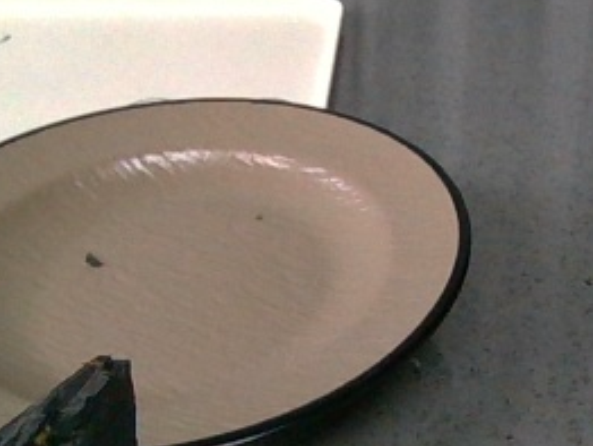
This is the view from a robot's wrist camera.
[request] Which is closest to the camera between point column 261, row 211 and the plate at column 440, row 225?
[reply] The plate at column 440, row 225
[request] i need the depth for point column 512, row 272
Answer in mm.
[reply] Approx. 386mm
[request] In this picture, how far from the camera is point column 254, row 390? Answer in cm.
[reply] Approx. 29.5cm
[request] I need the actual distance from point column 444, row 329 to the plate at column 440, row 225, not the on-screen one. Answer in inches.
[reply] Approx. 1.8in
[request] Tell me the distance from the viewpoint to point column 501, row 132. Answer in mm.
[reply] Approx. 499mm
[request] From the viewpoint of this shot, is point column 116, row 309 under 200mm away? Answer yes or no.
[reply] No
